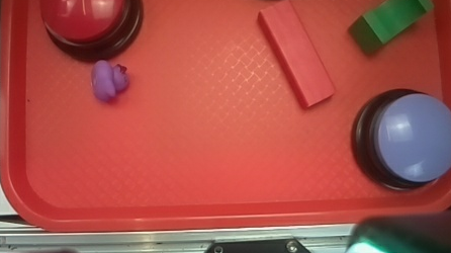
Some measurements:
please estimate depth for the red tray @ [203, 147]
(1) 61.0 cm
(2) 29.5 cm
(2) 29.5 cm
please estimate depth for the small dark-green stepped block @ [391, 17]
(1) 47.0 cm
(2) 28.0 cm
(2) 28.0 cm
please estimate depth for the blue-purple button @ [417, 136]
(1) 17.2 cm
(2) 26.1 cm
(2) 26.1 cm
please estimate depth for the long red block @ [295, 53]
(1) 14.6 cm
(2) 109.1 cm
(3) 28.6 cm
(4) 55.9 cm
(3) 28.6 cm
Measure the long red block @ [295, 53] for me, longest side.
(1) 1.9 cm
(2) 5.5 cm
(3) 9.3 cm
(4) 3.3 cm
(3) 9.3 cm
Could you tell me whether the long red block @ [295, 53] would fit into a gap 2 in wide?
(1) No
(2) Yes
(2) Yes
